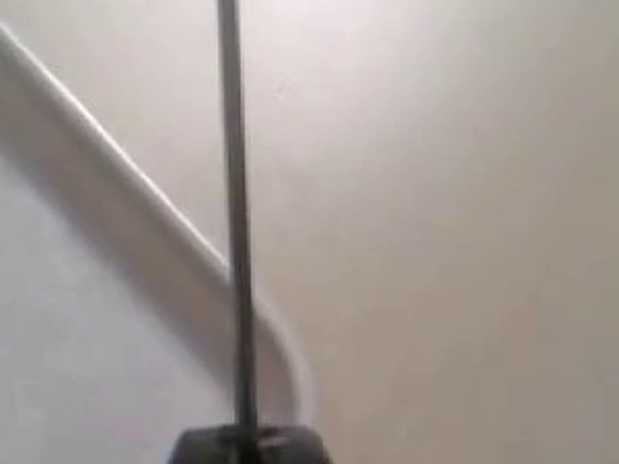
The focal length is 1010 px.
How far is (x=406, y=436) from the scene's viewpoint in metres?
0.284

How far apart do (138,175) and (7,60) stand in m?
0.040

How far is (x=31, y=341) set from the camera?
0.211m

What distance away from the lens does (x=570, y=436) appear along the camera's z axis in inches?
13.30

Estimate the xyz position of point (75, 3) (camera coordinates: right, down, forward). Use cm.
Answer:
(-5.9, -5.8, 25.1)

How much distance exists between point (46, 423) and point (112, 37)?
102mm

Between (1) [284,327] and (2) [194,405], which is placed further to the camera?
(1) [284,327]

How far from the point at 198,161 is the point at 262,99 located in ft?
0.115

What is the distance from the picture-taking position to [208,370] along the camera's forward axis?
0.241 meters

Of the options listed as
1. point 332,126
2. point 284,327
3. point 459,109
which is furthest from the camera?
point 459,109

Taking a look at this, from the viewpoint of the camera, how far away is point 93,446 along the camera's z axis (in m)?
0.213

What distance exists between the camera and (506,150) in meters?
0.369

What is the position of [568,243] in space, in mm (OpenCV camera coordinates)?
(94, 4, 376)

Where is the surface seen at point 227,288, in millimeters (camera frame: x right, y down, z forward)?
(-20, 14, 249)

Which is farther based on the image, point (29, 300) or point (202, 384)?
point (202, 384)

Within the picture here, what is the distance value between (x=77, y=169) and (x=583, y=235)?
21.9 centimetres

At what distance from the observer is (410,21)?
354 mm

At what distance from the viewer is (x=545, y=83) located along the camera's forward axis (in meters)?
0.404

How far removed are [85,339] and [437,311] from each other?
0.415 feet

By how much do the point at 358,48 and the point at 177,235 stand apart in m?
0.114

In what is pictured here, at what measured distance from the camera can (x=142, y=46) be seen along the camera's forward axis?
0.263 m

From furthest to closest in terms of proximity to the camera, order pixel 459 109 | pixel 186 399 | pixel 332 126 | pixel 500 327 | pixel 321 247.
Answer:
pixel 459 109, pixel 500 327, pixel 332 126, pixel 321 247, pixel 186 399

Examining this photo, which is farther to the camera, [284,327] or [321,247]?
[321,247]
